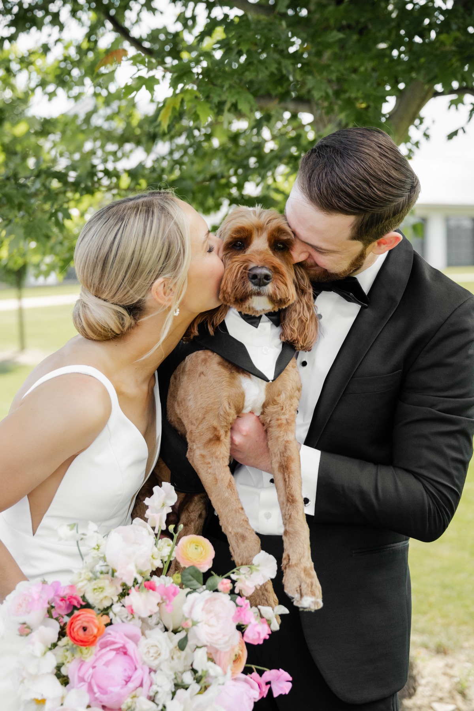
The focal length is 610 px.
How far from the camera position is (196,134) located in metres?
5.00

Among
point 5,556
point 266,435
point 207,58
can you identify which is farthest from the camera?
point 207,58

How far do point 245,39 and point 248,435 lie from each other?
2220 mm

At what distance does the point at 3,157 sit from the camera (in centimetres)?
536

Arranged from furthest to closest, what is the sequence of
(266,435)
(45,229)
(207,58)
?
(45,229) → (207,58) → (266,435)

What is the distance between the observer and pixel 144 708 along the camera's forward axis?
4.29 feet

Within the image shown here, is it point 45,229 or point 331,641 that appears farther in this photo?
point 45,229

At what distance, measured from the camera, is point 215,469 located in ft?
7.13

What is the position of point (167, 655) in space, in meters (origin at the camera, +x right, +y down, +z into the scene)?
(-0.16, 0.68, 1.38)

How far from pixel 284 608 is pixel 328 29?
3583 millimetres

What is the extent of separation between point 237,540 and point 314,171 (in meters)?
1.37

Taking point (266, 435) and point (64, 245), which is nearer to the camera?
point (266, 435)

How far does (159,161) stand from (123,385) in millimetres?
2887

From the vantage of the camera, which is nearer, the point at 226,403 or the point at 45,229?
the point at 226,403

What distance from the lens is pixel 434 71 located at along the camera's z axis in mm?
3604

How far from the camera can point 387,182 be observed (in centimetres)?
222

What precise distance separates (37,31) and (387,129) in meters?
2.72

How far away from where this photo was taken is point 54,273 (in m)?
5.55

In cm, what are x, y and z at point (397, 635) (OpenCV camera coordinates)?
(60, 104, 226)

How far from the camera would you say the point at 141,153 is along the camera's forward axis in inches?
209

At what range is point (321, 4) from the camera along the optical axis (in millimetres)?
3740

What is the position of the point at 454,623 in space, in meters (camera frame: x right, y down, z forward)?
(1.80, 2.23, 5.03)

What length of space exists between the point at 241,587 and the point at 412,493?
878 millimetres
